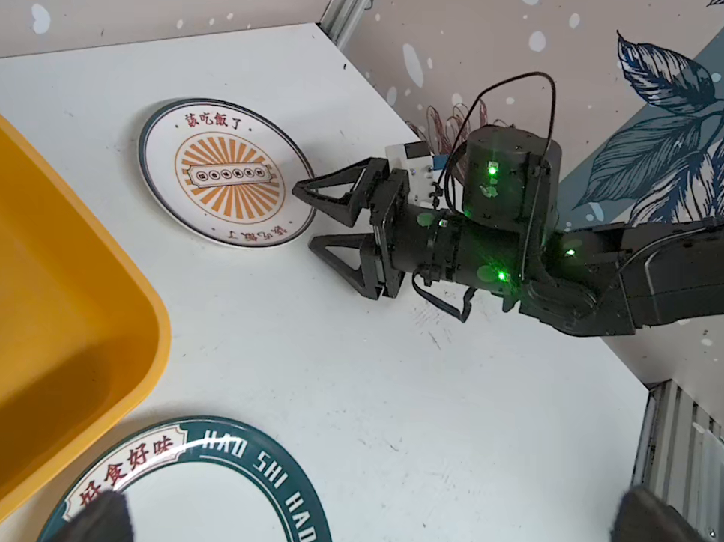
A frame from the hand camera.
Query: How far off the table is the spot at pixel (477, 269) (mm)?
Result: 138
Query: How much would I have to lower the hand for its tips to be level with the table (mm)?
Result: 283
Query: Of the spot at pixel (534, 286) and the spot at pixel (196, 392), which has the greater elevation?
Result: spot at pixel (534, 286)
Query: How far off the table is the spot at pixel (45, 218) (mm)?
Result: 44
